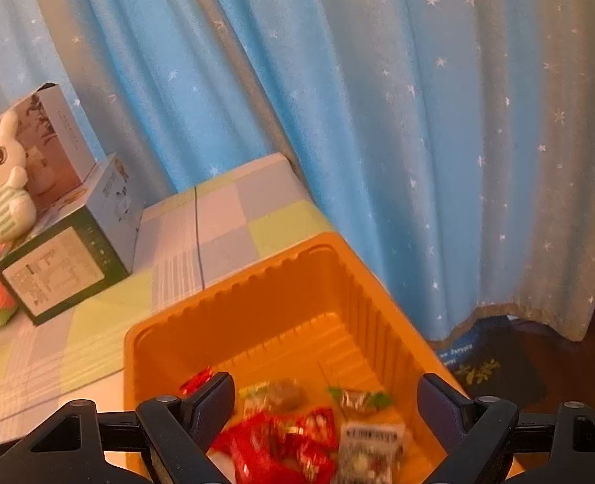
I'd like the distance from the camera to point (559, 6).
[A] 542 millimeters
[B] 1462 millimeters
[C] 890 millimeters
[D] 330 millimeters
[A] 542 millimeters
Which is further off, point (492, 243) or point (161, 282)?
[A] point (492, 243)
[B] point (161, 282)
[A] point (492, 243)
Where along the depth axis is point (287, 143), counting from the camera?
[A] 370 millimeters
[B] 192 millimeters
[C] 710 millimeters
[C] 710 millimeters
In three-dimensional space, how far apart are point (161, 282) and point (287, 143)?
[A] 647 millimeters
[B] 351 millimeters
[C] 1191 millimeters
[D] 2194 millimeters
[B] 351 millimeters
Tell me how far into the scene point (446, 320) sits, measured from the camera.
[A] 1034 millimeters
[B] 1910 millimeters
[A] 1034 millimeters
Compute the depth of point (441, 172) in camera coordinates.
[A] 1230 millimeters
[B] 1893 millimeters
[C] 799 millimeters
[C] 799 millimeters
